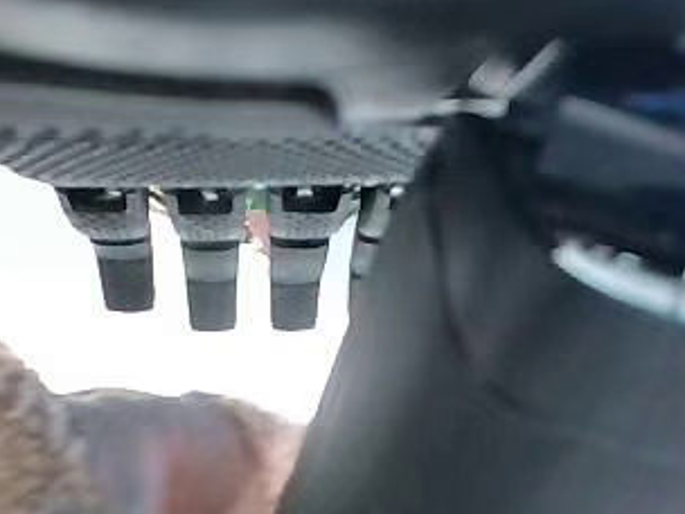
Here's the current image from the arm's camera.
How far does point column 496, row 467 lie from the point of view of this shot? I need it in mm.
54 mm
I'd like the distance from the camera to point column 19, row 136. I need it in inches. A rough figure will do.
3 in
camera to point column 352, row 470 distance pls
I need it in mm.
62 mm
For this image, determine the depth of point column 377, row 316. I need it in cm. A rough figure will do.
6 cm
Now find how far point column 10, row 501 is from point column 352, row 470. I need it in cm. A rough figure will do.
4 cm
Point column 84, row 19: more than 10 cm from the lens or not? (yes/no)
no
